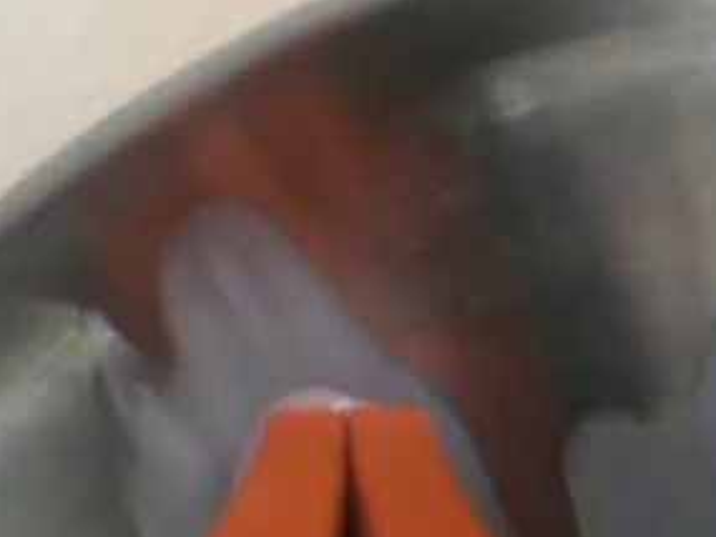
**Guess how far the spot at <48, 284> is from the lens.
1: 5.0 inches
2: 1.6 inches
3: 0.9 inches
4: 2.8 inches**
1

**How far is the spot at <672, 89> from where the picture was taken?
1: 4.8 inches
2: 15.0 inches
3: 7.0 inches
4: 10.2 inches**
1

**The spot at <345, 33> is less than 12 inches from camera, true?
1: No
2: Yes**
2

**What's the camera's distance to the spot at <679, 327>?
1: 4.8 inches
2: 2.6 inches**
1

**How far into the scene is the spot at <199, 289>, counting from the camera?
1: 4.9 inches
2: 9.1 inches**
1

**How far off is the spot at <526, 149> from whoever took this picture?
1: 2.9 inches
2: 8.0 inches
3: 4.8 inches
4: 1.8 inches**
3

